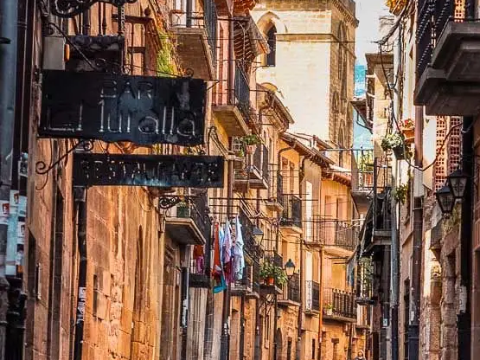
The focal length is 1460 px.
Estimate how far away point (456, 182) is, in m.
17.047
